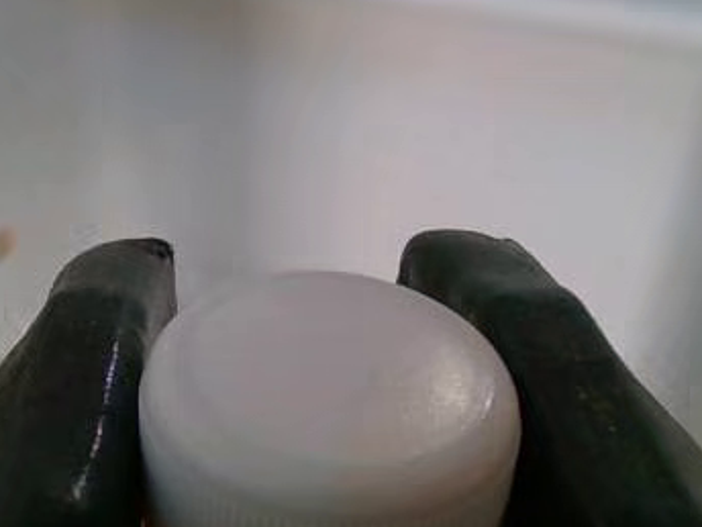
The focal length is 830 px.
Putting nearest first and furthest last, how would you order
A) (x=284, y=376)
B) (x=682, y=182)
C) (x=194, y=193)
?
(x=284, y=376) → (x=682, y=182) → (x=194, y=193)

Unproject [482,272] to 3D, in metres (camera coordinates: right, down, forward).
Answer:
(0.012, 0.001, 0.082)

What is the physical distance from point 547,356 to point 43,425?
40 millimetres

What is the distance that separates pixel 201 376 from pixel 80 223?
366mm

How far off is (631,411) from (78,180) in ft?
1.208

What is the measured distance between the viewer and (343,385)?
2.52 inches

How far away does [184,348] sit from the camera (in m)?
0.067

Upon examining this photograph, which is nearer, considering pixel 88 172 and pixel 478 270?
pixel 478 270

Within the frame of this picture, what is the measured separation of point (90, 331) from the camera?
0.222ft

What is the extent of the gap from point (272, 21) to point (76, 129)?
5.20 inches

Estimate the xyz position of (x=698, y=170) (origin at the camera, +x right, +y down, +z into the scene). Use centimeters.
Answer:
(10.4, -2.9, 26.6)

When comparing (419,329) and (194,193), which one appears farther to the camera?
(194,193)

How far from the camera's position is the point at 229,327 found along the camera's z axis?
0.225 ft

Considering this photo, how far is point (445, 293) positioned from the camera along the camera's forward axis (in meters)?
0.083

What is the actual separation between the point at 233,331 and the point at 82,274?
0.059ft

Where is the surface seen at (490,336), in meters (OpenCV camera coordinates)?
(0.012, 0.006, 0.075)

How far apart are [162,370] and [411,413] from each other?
19 mm

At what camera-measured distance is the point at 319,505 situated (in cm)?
5.7

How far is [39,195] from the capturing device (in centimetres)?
38.0

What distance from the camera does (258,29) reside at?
0.311 m

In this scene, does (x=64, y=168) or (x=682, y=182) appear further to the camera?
(x=64, y=168)

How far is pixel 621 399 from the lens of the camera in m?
0.067

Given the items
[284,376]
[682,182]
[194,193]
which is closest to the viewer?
[284,376]
